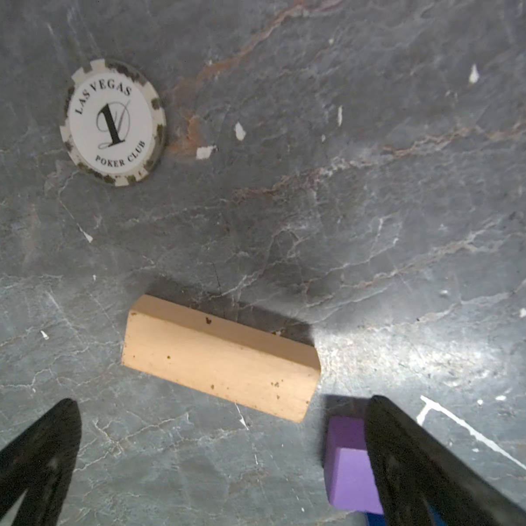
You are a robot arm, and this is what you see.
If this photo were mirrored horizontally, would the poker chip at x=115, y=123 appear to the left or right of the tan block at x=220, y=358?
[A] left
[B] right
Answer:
B
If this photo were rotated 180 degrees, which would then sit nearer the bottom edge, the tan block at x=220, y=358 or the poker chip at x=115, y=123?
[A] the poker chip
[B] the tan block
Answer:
A
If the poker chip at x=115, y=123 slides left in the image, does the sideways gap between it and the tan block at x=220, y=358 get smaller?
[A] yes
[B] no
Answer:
B
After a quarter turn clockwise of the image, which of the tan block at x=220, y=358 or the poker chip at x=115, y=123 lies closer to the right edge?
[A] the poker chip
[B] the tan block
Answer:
A
